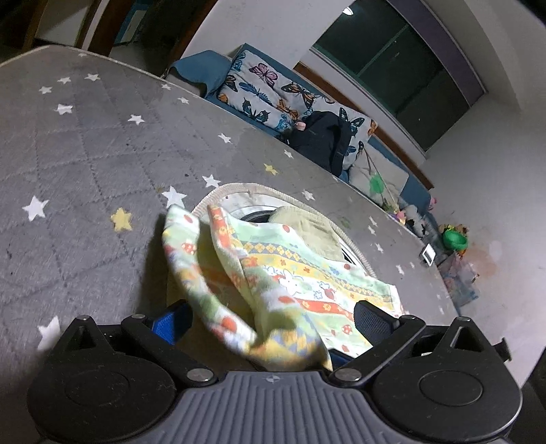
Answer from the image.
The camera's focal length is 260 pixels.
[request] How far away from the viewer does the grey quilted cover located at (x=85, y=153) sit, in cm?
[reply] 17.3 cm
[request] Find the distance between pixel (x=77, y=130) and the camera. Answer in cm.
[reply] 17.9 cm
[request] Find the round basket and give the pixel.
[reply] (x=238, y=188)
